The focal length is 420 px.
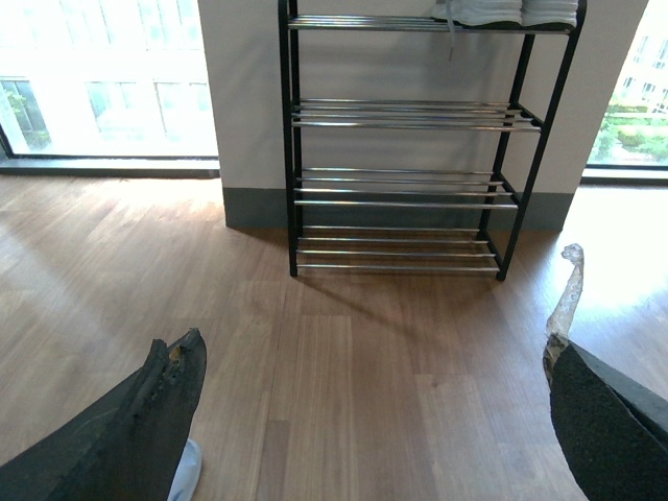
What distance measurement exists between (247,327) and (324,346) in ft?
0.52

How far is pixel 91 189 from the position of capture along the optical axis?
4.386 ft

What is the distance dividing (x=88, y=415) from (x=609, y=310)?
3.286ft

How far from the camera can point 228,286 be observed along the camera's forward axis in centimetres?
91.7

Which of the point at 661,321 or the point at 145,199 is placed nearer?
the point at 661,321

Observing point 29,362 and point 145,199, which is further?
point 145,199

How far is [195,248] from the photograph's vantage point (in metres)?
1.05

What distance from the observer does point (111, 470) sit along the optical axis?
65 millimetres

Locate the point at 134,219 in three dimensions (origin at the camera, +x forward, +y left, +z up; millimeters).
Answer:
(1176, 565, 104)

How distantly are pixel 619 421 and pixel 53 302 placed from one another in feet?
3.39

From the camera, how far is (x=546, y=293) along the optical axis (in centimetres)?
89.6

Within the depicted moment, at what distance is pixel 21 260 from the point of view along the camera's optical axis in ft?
3.31

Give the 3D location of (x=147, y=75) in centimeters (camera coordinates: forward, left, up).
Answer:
(140.8, 63.3, 61.6)

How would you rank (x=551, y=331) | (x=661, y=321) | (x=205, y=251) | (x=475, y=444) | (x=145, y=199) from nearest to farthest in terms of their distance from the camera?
(x=551, y=331), (x=475, y=444), (x=661, y=321), (x=205, y=251), (x=145, y=199)

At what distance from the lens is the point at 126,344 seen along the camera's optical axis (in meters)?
0.77

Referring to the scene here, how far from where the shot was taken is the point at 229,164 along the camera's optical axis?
1.07 metres

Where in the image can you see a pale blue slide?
(186,471)

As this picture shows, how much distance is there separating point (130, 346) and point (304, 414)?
0.36 m
